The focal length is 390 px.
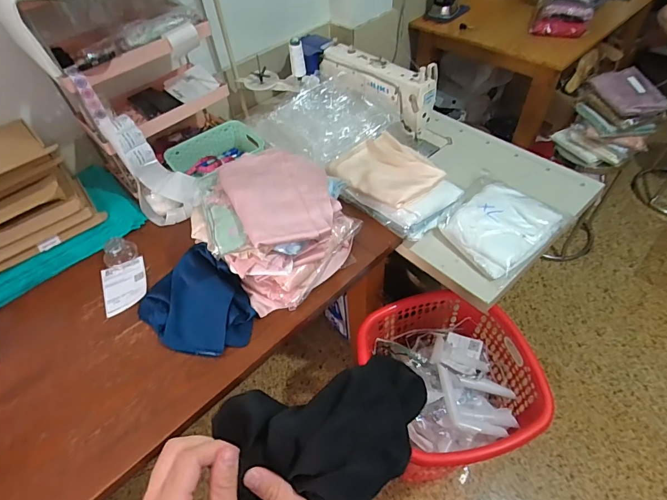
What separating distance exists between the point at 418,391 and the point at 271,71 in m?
1.24

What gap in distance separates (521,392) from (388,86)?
0.95m

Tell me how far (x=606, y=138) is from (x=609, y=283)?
2.297ft

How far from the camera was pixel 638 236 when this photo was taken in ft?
6.41

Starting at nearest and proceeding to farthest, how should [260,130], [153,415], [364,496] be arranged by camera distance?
[364,496] < [153,415] < [260,130]

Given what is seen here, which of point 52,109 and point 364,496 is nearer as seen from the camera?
point 364,496

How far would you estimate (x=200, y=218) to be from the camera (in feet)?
2.81

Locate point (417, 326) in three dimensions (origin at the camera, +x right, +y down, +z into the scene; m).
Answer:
(0.265, 0.241, 1.239)

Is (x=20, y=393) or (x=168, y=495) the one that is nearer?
(x=168, y=495)

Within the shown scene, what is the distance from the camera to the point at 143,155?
1046 millimetres

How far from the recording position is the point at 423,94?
1114 millimetres

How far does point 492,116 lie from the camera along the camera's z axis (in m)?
2.36

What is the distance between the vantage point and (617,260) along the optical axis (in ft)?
6.05

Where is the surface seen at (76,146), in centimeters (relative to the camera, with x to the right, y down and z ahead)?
(-77.0, -31.1, 115.1)

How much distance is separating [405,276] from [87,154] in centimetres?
111.3

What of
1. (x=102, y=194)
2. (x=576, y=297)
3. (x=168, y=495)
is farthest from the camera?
(x=576, y=297)

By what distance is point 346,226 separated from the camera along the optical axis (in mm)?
950

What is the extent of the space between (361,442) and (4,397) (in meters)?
0.85

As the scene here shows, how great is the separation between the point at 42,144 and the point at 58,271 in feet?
1.05

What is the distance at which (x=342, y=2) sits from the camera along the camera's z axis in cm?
151.6

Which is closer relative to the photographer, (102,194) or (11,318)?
(11,318)

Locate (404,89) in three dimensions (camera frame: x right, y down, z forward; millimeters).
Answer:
(205, -467, 1130)

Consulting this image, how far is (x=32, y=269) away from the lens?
37.64 inches
